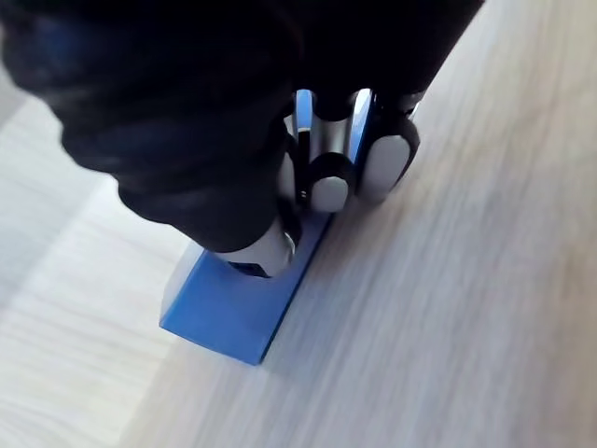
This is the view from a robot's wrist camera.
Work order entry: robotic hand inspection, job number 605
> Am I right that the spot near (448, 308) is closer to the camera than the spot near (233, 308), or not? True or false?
True
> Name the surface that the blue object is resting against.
A light wood-grain surface
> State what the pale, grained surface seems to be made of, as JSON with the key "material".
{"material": "wood or wood-look laminate"}
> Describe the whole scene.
A black robotic hand with grey fingertips reaches down over a flat-faced blue object. The object is against a pale surface with a wood-grain pattern, and the view is slightly blurry.
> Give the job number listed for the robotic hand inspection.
605
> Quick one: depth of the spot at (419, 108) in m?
0.134
